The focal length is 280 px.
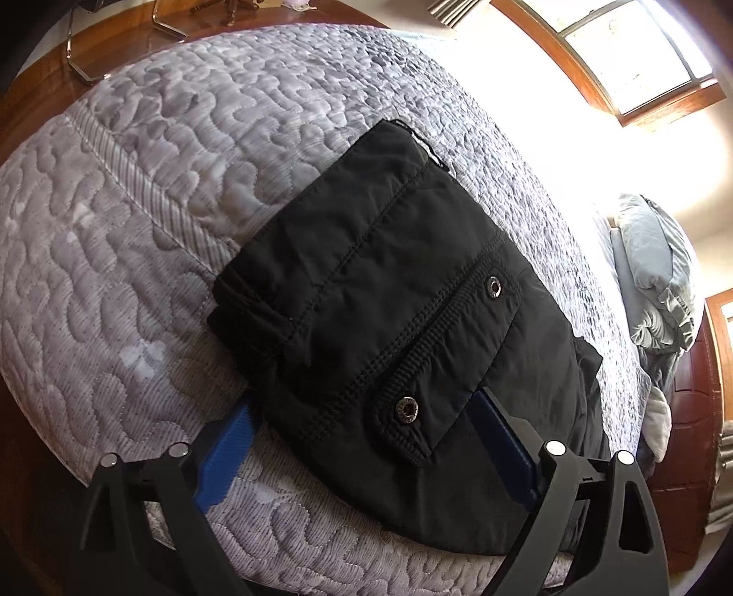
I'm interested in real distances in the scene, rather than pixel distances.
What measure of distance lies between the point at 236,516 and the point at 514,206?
0.42 m

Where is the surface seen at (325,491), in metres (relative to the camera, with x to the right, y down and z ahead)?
(-0.021, 0.093, 0.123)

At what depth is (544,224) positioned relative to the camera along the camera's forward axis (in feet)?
1.33

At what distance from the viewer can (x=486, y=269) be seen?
14.6 centimetres

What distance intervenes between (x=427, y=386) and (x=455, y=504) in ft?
0.25

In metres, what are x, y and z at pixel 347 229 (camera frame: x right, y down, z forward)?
(-0.008, -0.034, 0.115)

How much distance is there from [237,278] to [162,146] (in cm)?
11.6

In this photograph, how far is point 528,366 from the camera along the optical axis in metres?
0.15

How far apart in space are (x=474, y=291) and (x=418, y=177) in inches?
2.66

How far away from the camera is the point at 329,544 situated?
0.367ft

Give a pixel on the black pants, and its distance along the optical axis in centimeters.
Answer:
(390, 297), 12.1 centimeters

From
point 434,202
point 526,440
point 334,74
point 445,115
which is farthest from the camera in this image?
point 445,115

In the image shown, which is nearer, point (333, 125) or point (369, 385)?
point (369, 385)

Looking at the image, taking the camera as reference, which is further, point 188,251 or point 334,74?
point 334,74

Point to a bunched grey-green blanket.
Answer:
[660,256]

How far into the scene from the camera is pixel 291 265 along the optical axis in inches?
3.99

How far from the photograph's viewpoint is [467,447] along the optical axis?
12.7cm

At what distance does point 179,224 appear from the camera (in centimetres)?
11.7

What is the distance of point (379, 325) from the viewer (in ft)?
0.39
